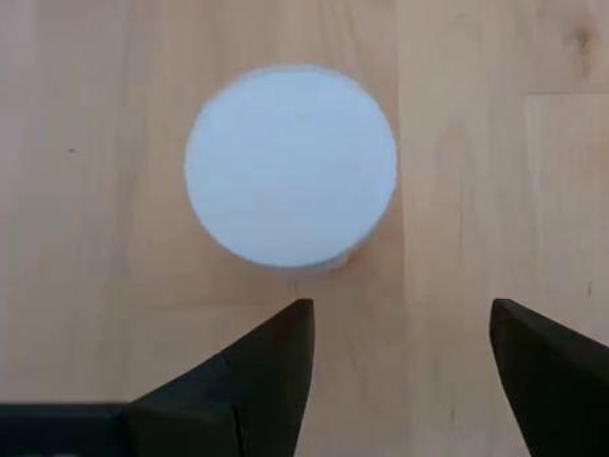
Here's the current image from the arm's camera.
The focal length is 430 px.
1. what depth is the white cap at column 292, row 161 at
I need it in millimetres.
92 millimetres
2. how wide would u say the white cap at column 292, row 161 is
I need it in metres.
0.045 metres
